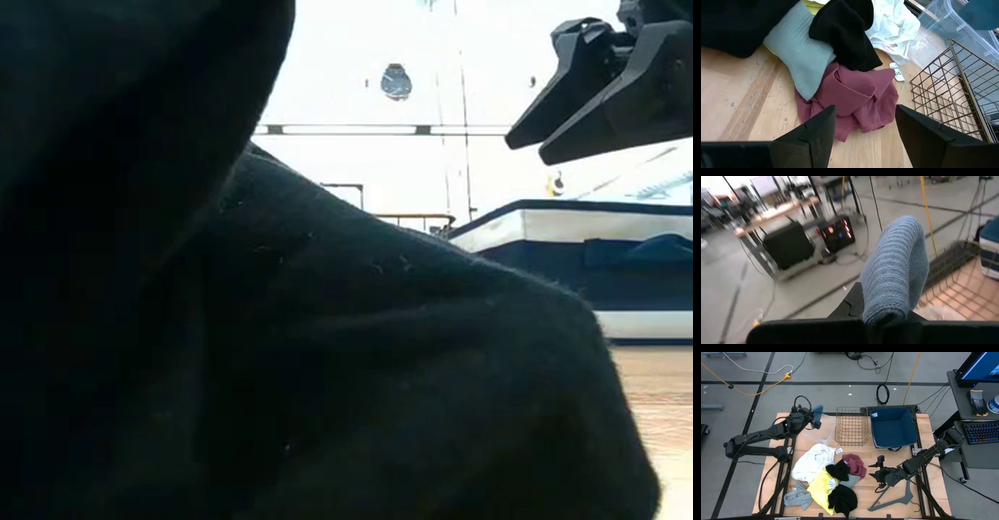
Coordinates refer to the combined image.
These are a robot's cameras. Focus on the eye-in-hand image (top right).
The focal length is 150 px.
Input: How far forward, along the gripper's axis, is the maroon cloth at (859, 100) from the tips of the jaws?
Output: That'd be 7.9 cm.
